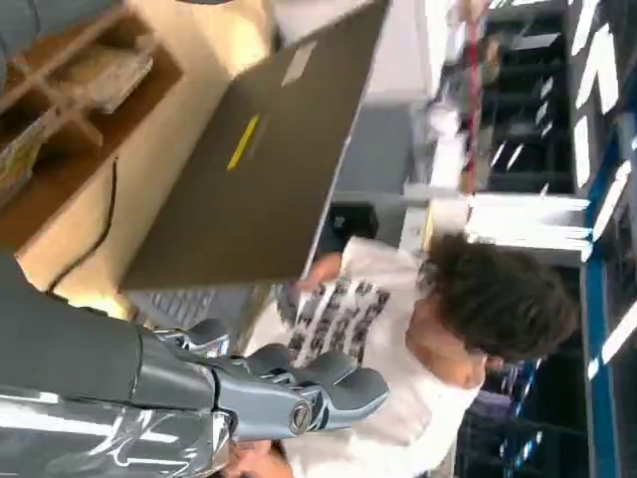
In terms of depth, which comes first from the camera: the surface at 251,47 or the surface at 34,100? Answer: The surface at 34,100.
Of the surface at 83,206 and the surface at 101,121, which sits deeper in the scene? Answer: The surface at 83,206.
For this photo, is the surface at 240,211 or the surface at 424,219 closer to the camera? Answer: The surface at 240,211.
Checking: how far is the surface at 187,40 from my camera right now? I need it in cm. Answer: Approximately 50.8 cm.
